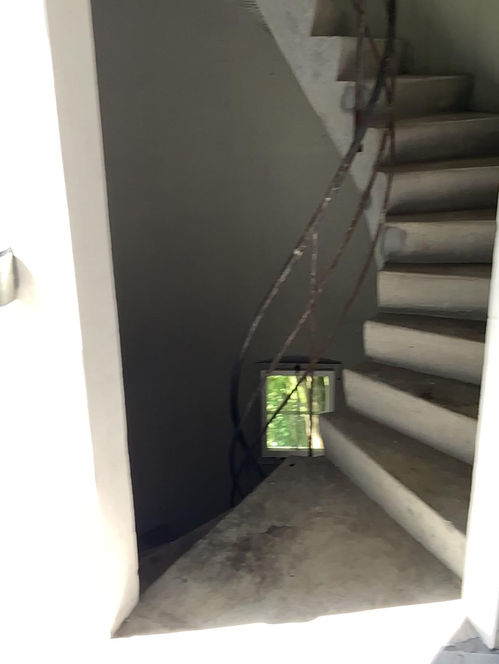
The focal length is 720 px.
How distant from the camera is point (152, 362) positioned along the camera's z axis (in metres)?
4.46

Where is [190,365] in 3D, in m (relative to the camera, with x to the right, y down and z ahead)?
(-0.38, 0.21, 4.64)

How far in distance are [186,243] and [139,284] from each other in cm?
38

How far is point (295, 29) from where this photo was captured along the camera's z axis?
315cm

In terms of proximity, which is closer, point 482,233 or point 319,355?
point 482,233

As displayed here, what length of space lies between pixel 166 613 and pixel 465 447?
3.91 ft

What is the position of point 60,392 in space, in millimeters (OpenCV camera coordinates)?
(-492, 158, 1915)

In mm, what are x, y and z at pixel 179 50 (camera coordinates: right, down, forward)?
(-387, -1568, 3958)

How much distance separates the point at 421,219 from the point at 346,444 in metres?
1.03

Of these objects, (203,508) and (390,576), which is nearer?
(390,576)

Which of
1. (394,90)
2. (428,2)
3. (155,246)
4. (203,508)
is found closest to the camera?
(394,90)

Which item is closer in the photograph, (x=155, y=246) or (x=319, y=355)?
(x=155, y=246)

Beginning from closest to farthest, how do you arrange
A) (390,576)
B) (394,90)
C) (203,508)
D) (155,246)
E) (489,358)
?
(489,358) < (390,576) < (394,90) < (155,246) < (203,508)

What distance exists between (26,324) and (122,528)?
65 centimetres

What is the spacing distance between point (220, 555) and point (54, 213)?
133 centimetres

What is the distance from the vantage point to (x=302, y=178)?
4.43m

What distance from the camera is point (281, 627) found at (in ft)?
7.13

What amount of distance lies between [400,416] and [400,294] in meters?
0.53

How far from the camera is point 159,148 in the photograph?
410 centimetres

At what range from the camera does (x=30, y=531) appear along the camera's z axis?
2198 mm

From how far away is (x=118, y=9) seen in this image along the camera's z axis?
12.1 ft

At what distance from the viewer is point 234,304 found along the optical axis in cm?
463

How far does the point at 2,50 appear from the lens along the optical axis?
164 cm
